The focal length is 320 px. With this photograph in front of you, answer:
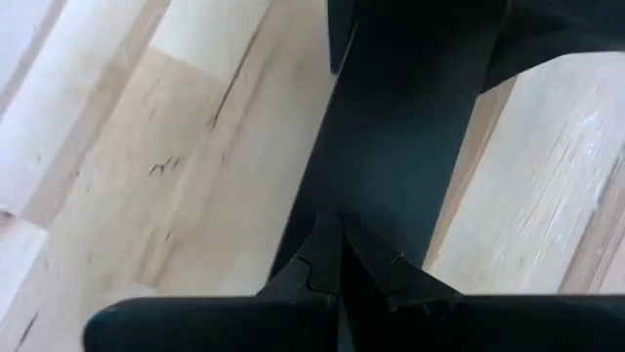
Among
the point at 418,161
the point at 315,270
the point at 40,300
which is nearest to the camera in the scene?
the point at 315,270

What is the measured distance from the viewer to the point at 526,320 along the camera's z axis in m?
0.035

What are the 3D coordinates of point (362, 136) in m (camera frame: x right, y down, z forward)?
(0.018, -0.014, 0.112)

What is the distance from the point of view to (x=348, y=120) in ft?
0.367

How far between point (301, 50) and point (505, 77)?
92 mm

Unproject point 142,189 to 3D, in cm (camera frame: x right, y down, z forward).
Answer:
(-8.0, 0.6, 15.1)

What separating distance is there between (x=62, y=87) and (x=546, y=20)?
20.2 centimetres

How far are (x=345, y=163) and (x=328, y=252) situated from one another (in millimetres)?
43

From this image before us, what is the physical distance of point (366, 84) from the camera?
0.113m

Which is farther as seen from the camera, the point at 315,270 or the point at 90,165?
the point at 90,165

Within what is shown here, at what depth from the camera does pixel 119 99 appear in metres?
0.153

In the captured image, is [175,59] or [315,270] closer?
[315,270]

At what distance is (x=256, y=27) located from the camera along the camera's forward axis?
15.8 cm

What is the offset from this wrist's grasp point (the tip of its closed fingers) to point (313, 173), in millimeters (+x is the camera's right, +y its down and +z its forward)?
(-9, -20, 3)

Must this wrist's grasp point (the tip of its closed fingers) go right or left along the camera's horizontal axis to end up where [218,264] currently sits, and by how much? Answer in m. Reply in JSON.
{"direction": "left", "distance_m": 0.054}

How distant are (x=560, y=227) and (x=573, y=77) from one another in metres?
0.080

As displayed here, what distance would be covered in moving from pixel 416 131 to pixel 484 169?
0.073 meters

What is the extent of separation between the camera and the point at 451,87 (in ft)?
0.373

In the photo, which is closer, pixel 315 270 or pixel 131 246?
pixel 315 270

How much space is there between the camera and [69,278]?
0.147m

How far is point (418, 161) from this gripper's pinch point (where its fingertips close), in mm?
37

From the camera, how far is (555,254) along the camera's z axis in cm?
16.3

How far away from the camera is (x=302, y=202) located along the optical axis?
0.111 metres

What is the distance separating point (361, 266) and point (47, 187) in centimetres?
15.7

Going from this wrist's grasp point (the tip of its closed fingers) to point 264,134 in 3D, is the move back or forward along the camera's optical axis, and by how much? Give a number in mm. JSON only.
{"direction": "forward", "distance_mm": 46}

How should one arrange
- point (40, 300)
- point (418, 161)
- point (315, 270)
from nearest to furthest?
point (315, 270) → point (418, 161) → point (40, 300)

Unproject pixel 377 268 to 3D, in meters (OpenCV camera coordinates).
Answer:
(0.014, 0.020, 0.069)
